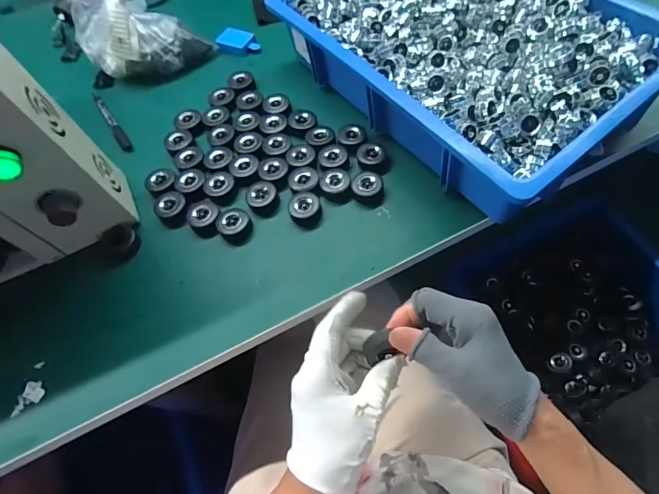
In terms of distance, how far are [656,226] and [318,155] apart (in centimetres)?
139.9

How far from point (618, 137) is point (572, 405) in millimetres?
374

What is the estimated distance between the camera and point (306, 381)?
0.311 m

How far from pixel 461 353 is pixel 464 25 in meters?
0.402

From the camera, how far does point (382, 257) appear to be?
0.432m

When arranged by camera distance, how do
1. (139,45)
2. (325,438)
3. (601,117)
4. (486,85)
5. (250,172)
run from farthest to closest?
(139,45) > (250,172) > (486,85) > (601,117) > (325,438)

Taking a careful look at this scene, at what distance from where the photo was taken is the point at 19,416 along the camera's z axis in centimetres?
39.9

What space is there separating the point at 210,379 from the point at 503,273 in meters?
0.632

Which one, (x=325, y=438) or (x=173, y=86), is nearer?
(x=325, y=438)

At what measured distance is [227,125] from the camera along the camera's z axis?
0.538 meters

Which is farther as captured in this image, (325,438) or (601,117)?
(601,117)

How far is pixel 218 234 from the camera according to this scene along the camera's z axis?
47.6 cm

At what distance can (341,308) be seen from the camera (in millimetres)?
335

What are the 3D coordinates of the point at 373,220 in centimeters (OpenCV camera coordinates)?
(5.2, -3.1, 45.4)

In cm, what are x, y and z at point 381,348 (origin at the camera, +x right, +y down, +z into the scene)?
(4.5, 8.6, 33.1)

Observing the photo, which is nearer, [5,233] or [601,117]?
[601,117]

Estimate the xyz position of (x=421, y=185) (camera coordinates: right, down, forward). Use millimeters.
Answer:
(111, -74, 462)

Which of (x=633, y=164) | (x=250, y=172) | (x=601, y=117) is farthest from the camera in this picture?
(x=633, y=164)

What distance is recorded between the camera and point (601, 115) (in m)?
0.364

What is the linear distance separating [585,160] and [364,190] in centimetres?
27.2

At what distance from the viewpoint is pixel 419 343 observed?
0.310 m

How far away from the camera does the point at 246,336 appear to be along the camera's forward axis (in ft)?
1.344

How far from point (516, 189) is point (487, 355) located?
0.496ft
